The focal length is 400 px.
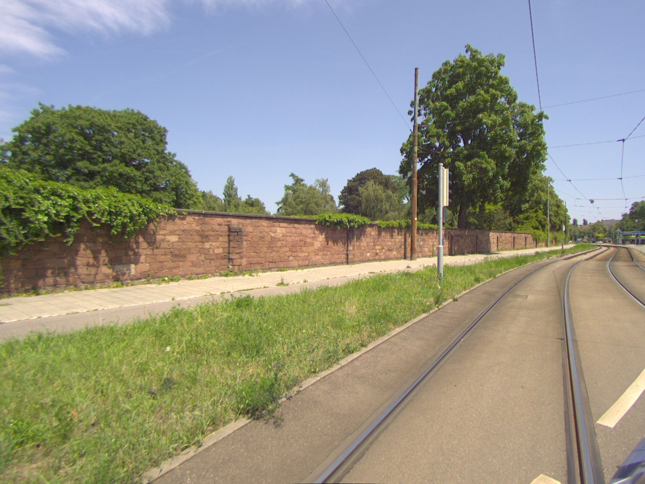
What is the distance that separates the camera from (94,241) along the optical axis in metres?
10.1

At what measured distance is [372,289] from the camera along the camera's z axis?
9.60 meters

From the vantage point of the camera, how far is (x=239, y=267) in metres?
13.5

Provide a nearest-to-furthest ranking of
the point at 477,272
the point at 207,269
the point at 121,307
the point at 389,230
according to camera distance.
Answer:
the point at 121,307 → the point at 207,269 → the point at 477,272 → the point at 389,230

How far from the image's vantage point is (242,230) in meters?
13.6

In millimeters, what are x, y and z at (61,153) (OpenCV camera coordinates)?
(-28071, -9207, 44074)

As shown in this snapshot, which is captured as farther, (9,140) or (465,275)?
(9,140)

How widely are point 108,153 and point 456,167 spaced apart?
1775 inches

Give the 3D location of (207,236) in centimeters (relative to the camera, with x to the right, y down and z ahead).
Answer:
(-357, -16, 1262)

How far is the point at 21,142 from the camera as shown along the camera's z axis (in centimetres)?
4619

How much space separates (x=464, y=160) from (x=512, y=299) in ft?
71.6

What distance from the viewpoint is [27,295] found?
29.3 feet

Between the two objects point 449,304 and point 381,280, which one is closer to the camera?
point 449,304

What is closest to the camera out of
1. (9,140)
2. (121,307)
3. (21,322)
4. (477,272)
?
(21,322)

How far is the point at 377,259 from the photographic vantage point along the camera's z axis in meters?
20.9

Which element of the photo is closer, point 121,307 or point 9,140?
point 121,307

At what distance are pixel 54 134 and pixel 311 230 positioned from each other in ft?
133

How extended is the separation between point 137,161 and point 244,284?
142 feet

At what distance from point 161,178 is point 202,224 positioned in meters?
42.2

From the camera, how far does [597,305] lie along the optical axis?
8.69m

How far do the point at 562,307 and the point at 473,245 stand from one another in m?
25.8

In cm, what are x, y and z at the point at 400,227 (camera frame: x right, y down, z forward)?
(455, -79, 2292)

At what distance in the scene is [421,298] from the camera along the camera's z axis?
29.2 ft
